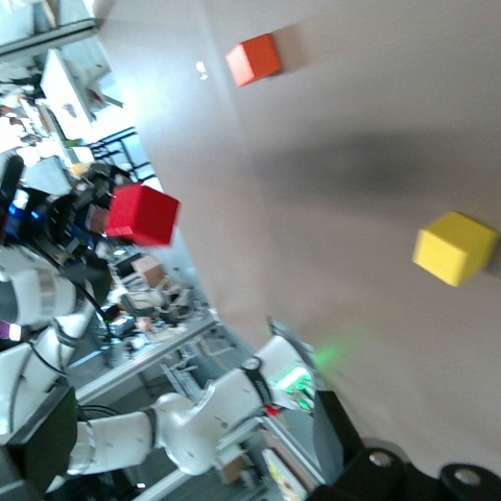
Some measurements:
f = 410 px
[request] Tracing a straight line with your finger from the red block located at (136, 200) toward the yellow cube located at (456, 245), do you move right or left?
[reply] Right.
[request] Left or right: which direction should I push the yellow cube located at (456, 245) to close its gap with the photo's centre line?
[reply] Left.
[request] If the red block located at (136, 200) were knocked straight sideways toward the closer of the photo's left and right edges, which edge would it head for, left or right?
[reply] Left.
